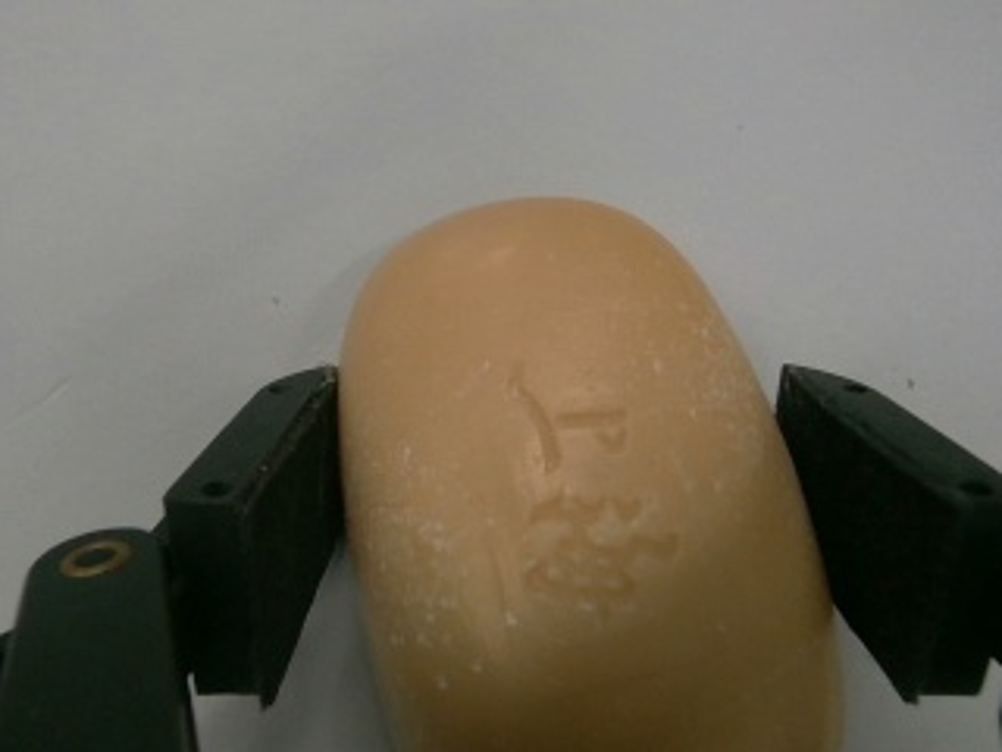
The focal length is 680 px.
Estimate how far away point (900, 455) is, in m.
0.07
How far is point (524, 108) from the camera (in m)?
0.13
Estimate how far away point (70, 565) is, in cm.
6.4
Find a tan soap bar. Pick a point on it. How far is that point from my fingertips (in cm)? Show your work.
Where the fingertips would meet: at (543, 421), depth ≈ 11.4 cm
Tan soap bar: at (593, 587), depth ≈ 6.6 cm
Forward = object depth - fingertip depth = 6.6 - 11.4 = -4.8 cm
Right of the fingertips ≈ 0.1 cm
Down from the fingertips ≈ 1.3 cm
Straight-line distance = √(forward² + right² + down²) = √((-4.8)² + 0.1² + 1.3²) = 5.0 cm
